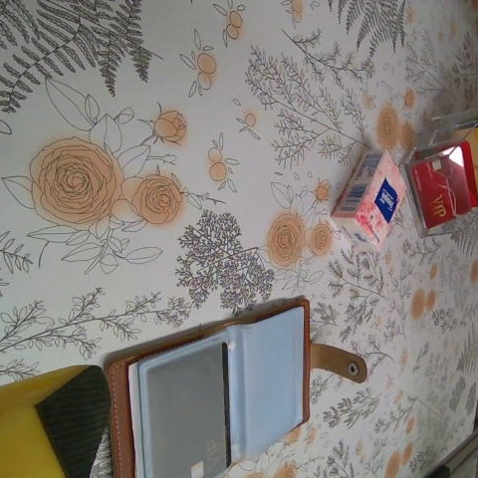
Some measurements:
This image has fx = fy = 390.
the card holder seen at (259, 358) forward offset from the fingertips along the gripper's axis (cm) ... 13.2
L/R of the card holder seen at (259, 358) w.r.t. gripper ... left
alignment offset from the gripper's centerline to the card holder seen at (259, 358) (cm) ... 2.2 left; 11.6 down
